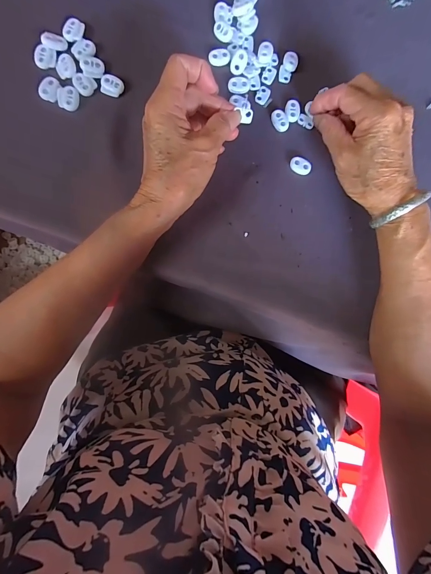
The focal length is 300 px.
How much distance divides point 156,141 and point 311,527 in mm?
300

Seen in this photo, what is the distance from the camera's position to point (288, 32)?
31.6 cm

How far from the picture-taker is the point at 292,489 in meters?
0.224

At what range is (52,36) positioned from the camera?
0.289 m

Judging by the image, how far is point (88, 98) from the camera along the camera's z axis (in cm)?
29.7

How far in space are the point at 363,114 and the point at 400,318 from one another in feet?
0.607

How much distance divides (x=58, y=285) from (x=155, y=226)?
9.3cm

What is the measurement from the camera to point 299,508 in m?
0.213

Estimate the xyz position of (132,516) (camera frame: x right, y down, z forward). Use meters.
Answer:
(-0.047, 0.130, 0.169)

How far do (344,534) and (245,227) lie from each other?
0.262 m

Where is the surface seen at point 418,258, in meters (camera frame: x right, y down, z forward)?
(0.180, -0.025, 0.265)

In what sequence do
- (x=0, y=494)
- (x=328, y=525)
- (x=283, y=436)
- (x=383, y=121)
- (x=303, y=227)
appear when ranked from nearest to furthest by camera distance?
(x=0, y=494) → (x=328, y=525) → (x=383, y=121) → (x=283, y=436) → (x=303, y=227)

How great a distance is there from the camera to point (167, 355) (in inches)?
13.48

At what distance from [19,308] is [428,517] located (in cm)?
36.8

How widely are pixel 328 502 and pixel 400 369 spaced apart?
136 millimetres

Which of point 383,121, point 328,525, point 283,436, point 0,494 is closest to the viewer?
point 0,494

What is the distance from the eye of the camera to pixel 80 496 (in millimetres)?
176

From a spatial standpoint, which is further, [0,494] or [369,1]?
[369,1]

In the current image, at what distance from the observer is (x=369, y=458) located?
1.200 feet

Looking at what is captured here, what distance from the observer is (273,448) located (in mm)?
264

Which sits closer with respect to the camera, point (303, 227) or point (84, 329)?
point (84, 329)

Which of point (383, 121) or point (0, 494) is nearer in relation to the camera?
point (0, 494)

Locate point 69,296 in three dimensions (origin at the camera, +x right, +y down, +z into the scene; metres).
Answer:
(-0.121, 0.008, 0.248)
